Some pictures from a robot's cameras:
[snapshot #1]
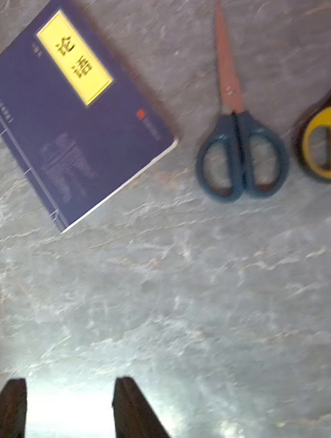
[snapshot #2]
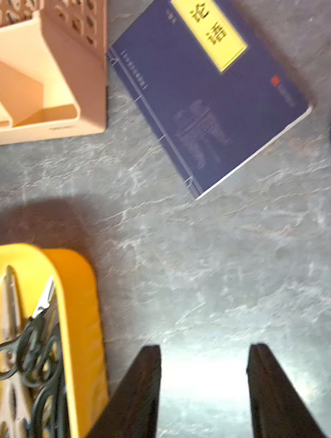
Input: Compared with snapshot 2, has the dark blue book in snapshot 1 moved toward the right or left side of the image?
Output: left
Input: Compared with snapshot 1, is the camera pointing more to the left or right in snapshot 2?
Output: left
